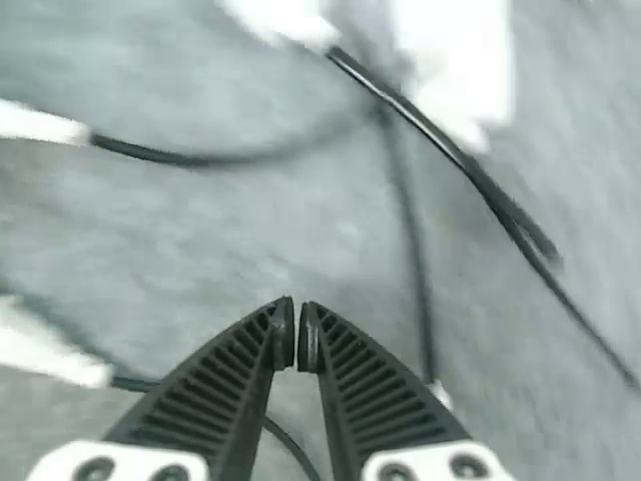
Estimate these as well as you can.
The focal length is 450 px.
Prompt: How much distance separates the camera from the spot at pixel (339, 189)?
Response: 16.8 centimeters.

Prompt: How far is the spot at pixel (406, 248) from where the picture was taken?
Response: 17.4 centimeters.

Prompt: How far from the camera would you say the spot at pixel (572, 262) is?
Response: 19.1 centimeters.

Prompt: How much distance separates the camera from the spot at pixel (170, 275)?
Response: 15.5 centimeters.

